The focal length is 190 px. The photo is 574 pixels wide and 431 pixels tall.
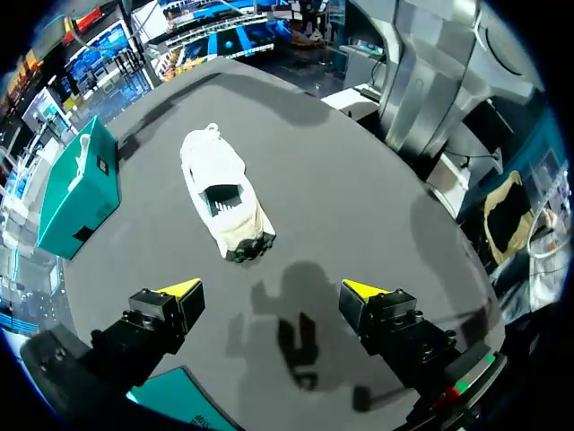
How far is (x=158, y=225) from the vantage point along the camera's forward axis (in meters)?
0.323

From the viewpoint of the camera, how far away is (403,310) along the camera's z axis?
6.3cm

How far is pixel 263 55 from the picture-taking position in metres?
2.244

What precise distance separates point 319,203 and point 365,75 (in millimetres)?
1090

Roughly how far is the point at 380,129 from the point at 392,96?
0.605 ft

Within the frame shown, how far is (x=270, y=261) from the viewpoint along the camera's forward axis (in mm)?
293

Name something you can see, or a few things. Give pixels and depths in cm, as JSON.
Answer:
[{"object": "shoe", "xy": [224, 193], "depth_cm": 28.6}]

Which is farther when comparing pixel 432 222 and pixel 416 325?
pixel 432 222

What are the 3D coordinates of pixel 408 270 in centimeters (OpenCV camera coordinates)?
(22.6, 9.9, 27.2)

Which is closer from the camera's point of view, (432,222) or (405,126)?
(432,222)

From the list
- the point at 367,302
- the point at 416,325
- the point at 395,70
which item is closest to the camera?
the point at 416,325

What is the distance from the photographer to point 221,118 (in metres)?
0.441

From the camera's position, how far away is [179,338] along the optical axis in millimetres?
67

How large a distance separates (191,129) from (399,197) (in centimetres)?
52.6

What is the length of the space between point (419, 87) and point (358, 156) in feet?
1.304

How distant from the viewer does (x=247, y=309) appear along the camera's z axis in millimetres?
262

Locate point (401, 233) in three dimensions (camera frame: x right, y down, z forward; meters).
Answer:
(0.223, 0.033, 0.301)

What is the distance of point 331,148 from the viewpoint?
38.1cm
